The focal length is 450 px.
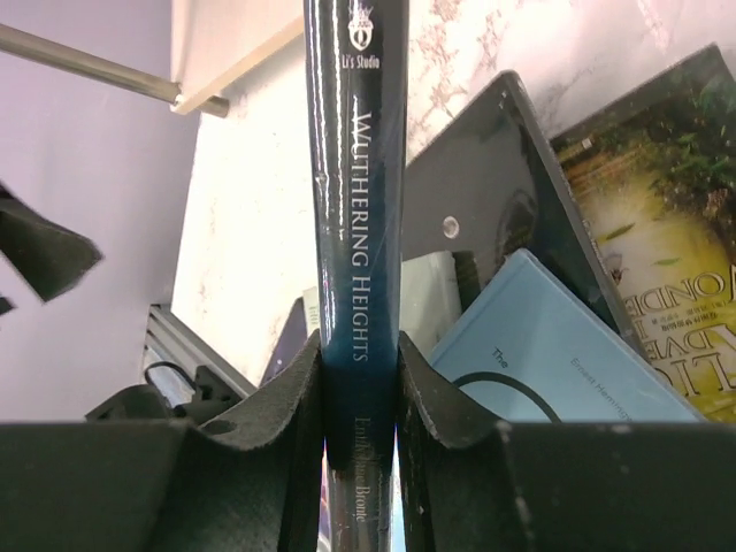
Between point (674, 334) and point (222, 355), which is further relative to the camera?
point (222, 355)

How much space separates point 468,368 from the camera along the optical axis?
257 millimetres

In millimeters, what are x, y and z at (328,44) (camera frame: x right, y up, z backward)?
(-7, 44, -84)

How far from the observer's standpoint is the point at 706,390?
0.21 m

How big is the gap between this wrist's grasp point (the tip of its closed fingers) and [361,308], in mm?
46

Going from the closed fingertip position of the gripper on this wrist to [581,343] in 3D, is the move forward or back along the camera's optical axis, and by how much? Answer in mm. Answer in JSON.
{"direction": "forward", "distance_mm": 64}

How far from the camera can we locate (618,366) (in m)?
0.20

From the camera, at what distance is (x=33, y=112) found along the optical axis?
1.913 feet

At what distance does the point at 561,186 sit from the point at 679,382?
4.54 inches

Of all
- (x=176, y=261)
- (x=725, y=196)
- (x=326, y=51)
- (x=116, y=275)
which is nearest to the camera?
(x=326, y=51)

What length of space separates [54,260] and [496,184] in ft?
0.85

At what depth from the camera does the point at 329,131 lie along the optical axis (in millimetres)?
90

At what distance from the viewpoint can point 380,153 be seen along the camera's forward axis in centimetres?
9.1

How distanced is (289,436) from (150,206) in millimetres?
741

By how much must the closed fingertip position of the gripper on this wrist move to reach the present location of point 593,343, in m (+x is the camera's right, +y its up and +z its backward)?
(0.109, -0.010, -0.060)

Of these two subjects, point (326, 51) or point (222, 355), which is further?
point (222, 355)

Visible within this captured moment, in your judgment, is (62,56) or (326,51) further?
(62,56)

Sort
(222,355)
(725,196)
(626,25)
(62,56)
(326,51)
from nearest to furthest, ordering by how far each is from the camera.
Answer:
1. (326,51)
2. (725,196)
3. (626,25)
4. (62,56)
5. (222,355)

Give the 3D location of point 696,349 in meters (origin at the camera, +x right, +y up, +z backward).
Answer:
(0.162, -0.035, -0.218)

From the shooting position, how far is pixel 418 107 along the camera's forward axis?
0.37 m

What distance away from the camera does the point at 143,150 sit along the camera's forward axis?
68.8cm

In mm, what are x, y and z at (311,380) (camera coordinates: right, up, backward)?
(-13, -23, -103)

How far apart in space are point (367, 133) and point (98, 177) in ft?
2.30

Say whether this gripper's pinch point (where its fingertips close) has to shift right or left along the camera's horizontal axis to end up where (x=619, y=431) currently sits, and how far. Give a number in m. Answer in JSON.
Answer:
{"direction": "right", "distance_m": 0.021}

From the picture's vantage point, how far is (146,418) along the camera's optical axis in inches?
17.60

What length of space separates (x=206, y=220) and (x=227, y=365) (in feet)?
0.67

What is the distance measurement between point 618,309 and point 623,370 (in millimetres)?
35
